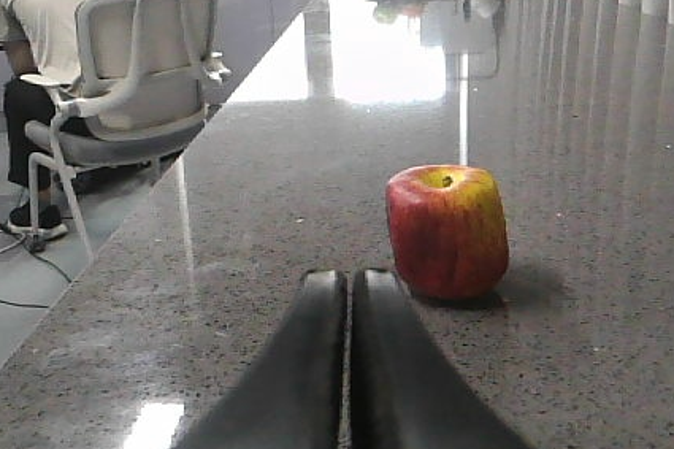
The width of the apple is 2.4 inches.
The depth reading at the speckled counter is 16.5 inches.
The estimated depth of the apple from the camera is 15.8 inches.
